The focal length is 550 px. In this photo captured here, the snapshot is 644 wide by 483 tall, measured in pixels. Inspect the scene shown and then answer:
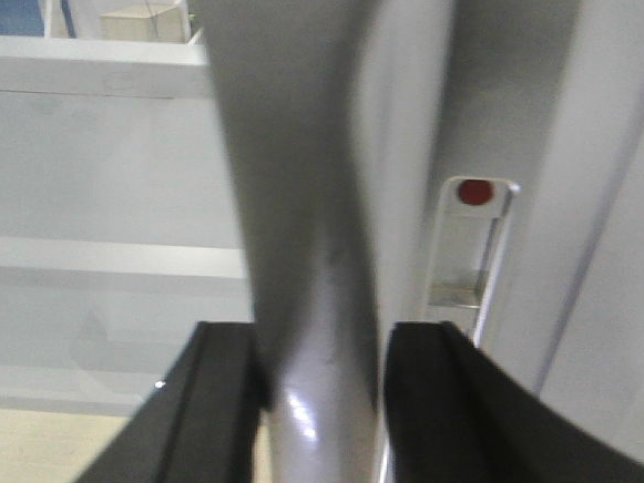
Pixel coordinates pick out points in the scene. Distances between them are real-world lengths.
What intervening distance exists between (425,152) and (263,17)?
0.378 ft

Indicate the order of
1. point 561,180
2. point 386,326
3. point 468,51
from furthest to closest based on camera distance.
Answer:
point 386,326 → point 561,180 → point 468,51

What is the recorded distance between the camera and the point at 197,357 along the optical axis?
0.089 meters

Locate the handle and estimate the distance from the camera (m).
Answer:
(306,245), 0.064 m

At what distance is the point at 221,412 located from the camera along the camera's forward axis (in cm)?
7.7

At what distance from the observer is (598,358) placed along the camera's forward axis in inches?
7.79

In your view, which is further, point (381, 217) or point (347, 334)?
point (381, 217)

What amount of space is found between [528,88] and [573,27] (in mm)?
17

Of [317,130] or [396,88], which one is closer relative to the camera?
[317,130]

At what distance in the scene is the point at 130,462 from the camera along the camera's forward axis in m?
0.069

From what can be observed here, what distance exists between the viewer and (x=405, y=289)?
0.622 ft

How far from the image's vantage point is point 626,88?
145 millimetres

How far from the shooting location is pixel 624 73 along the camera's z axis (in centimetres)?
14.2

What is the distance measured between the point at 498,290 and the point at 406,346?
0.350 ft

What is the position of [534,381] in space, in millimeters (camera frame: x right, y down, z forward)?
(80, 52, 210)

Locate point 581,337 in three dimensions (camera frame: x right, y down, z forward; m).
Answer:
(0.090, 0.033, 0.194)

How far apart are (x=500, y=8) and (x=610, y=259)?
91 mm

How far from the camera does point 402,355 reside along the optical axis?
0.298ft
